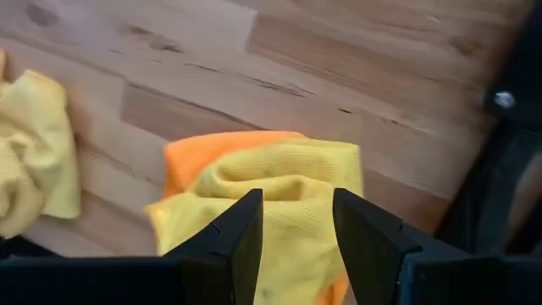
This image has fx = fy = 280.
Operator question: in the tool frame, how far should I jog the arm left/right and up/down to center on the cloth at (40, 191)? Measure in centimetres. left: 24.0 cm, down: 7.1 cm
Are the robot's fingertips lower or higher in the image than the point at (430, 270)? higher
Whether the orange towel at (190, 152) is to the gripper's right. nope
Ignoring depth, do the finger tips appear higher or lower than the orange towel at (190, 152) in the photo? lower
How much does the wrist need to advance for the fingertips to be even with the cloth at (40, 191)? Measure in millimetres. 137 mm
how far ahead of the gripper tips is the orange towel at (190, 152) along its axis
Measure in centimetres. 12.5 cm
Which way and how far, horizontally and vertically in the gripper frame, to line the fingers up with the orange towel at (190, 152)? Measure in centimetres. left: 8.4 cm, down: 2.7 cm
